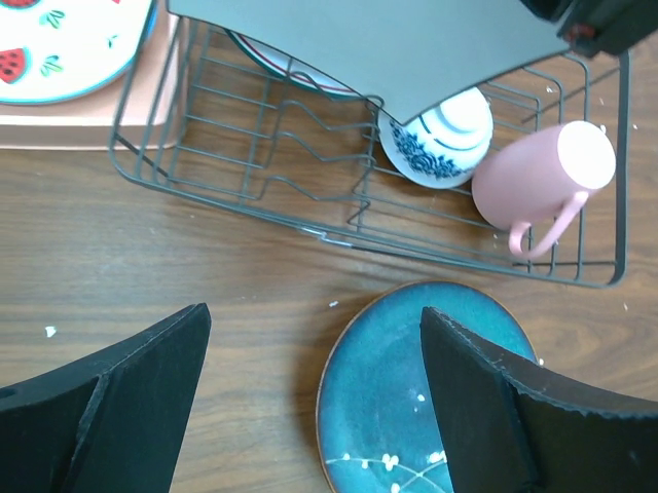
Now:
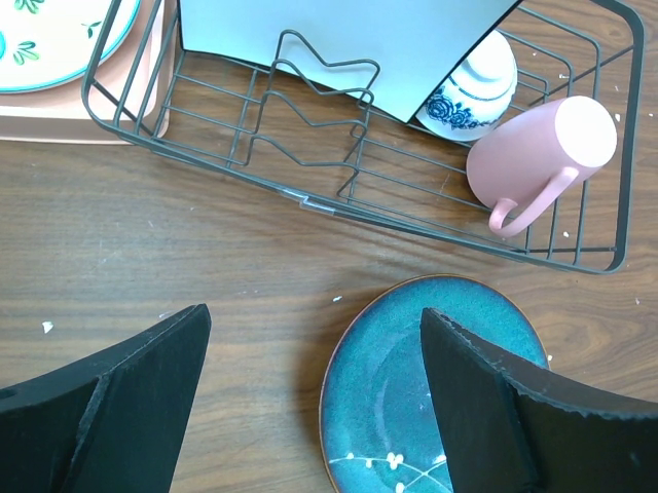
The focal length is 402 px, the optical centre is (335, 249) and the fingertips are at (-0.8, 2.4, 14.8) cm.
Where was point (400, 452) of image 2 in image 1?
[395, 453]
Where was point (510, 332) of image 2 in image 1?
[502, 335]
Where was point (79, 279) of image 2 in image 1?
[82, 285]
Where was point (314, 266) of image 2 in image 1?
[311, 272]
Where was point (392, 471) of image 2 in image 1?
[387, 472]
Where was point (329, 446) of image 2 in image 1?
[326, 447]
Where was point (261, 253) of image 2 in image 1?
[260, 259]
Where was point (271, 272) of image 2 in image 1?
[270, 278]
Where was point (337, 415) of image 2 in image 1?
[333, 416]
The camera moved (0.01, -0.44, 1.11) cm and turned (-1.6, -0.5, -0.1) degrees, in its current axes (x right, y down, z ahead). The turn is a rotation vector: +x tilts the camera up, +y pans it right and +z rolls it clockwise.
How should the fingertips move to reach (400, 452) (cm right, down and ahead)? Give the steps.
In image 1: (395, 453)
Lens distortion: small, but there's too little parallax to triangulate reliably
Depth ~ 32.9 cm
Right of the camera ~ 5.3 cm
Down from the camera ~ 16.8 cm
From the fingertips = (right, down, depth) - fingertips = (5.3, 16.8, 32.9) - (-0.8, 2.4, 14.8) = (6.1, 14.4, 18.1) cm
Between the fingers? no
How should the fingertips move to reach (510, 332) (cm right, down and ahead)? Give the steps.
In image 1: (502, 335)
Lens distortion: small
Corrected for the turn = (502, 335) rotated by (1.6, 0.5, 0.1) degrees = (505, 324)
Parallax in y = 324 - 332 = -8 px, too small to triangulate
Depth ~ 35.0 cm
Right of the camera = (x - centre x) * depth / focal length = (510 - 335) * 35.0 / 402 = 15.2 cm
Down from the camera = (y - centre y) * depth / focal length = (332 - 249) * 35.0 / 402 = 7.2 cm
From the fingertips = (right, down, depth) - fingertips = (15.2, 7.2, 35.0) - (-0.8, 2.4, 14.8) = (16.0, 4.8, 20.2) cm
Between the fingers? no
